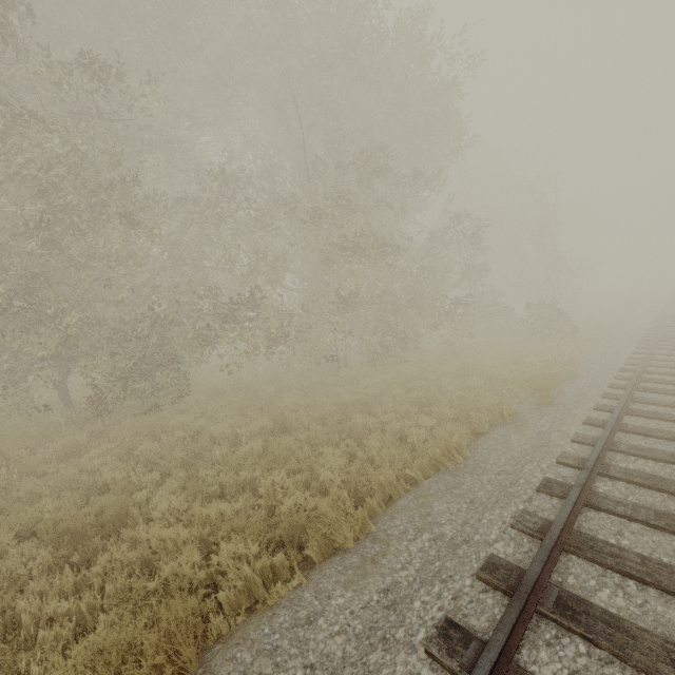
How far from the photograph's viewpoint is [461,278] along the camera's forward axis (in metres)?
16.8

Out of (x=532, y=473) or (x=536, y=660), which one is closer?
(x=536, y=660)

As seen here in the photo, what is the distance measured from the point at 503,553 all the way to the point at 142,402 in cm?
1155

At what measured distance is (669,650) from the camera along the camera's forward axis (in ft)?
8.79

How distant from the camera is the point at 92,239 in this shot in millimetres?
9406

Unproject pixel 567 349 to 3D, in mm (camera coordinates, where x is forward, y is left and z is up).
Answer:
(15445, -10546, -555)

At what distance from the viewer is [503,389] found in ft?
32.8

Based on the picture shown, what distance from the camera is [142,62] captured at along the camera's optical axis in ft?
39.6

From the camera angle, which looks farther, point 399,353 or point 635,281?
point 635,281

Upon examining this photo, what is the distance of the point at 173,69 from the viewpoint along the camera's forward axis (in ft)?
40.6

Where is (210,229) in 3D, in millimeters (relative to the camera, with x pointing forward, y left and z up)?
(11656, 4389, 3734)

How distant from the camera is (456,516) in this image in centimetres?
471

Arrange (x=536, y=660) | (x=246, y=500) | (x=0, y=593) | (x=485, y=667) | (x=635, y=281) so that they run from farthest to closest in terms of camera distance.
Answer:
(x=635, y=281) → (x=246, y=500) → (x=0, y=593) → (x=536, y=660) → (x=485, y=667)

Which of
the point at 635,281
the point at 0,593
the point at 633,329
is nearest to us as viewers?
the point at 0,593

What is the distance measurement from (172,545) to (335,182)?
10.7 meters

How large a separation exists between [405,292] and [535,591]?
14.0m

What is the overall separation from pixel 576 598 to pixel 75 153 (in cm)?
1233

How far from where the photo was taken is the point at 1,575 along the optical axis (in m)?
4.66

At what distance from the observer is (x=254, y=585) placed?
4.14 metres

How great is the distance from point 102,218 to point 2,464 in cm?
656

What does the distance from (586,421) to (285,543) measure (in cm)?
634

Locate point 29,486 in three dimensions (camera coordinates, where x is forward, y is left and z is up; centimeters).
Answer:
(642, 587, -284)

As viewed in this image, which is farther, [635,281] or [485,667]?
[635,281]
